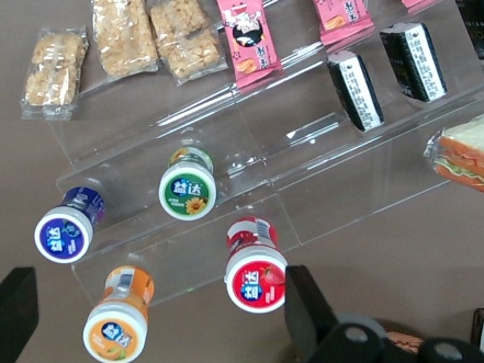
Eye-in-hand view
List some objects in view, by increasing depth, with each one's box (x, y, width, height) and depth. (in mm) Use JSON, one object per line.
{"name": "black rectangular package", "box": [380, 22, 67, 80], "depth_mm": 394}
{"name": "black rectangular package", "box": [327, 50, 57, 82], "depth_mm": 403}
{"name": "blue jar", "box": [34, 186, 70, 77], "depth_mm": 419}

